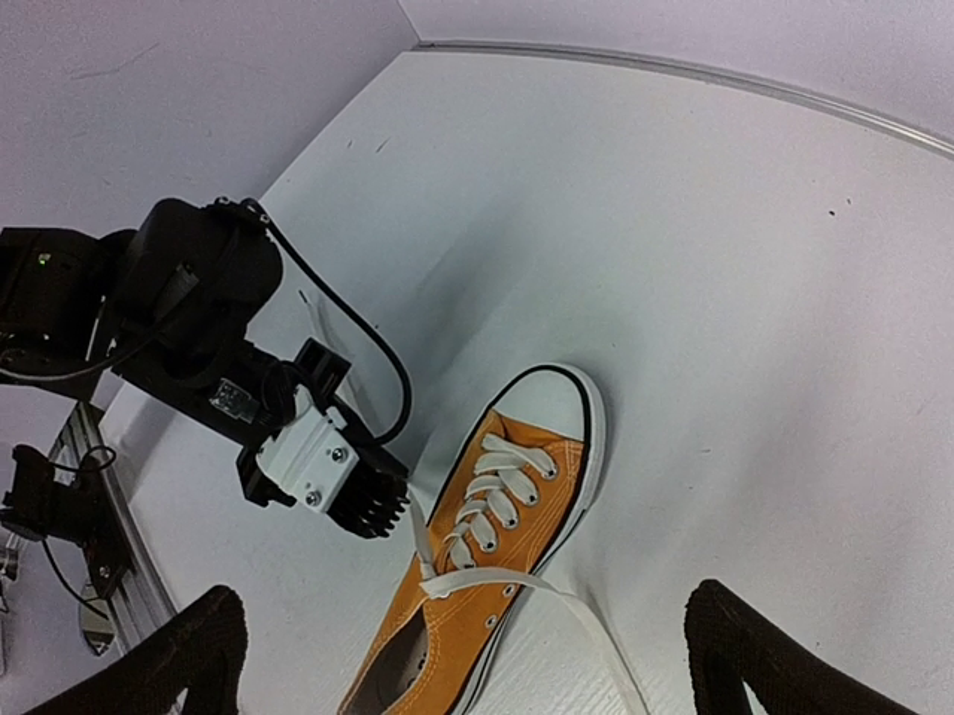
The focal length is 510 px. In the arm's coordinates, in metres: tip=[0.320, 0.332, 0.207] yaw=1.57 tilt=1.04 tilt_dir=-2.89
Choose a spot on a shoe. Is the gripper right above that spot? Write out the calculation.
Shoe: pixel (517, 492)
Going straight down, the gripper lands at: (614, 617)
Gap right in the image ≈ -0.038 m
Gap up in the image ≈ 0.069 m
Image right, in the arm's axes = (cos(yaw), sin(yaw)) = (cos(1.57), sin(1.57)) = (0.001, 1.000)
Image up, in the arm's axes = (-sin(yaw), cos(yaw)) = (-1.000, 0.001)
Move = gap right × image right + gap up × image up = -0.038 × (0.001, 1.000) + 0.069 × (-1.000, 0.001) = (-0.069, -0.038) m
New position = tip + move = (0.320, 0.332) + (-0.069, -0.038) = (0.251, 0.294) m
Length of the move = √((-0.069)² + (-0.038)²) = 0.079 m
Lined up (within 0.02 m)? 0.079 ≥ 0.02, so no
